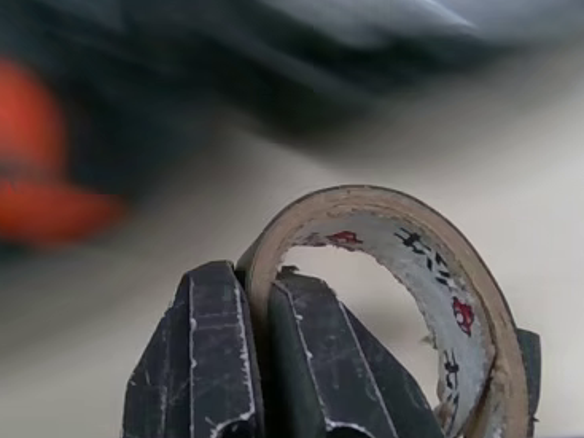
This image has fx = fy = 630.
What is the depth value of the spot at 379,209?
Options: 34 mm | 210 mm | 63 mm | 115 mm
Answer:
115 mm
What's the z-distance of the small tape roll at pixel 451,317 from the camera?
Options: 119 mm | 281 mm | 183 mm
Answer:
119 mm
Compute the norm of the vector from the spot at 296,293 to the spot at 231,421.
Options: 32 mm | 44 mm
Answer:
32 mm
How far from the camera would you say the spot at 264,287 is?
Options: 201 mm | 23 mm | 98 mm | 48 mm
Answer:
98 mm
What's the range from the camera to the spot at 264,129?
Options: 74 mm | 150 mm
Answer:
150 mm
